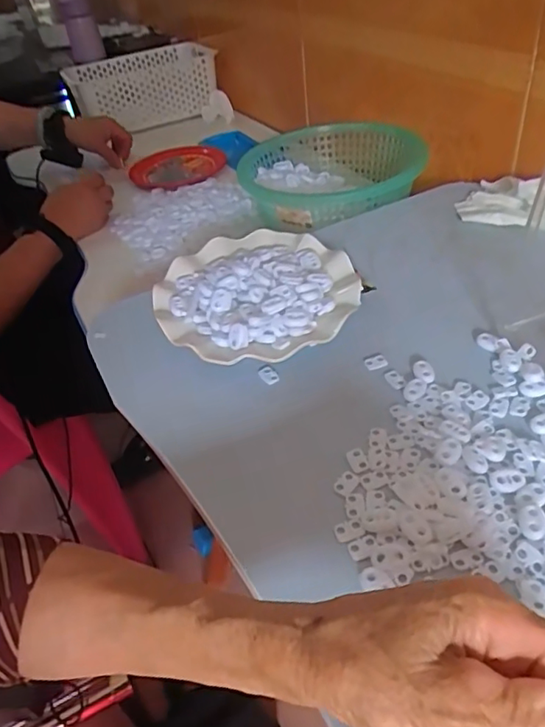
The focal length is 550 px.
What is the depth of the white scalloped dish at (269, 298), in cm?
50.0
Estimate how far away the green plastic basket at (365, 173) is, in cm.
71.7
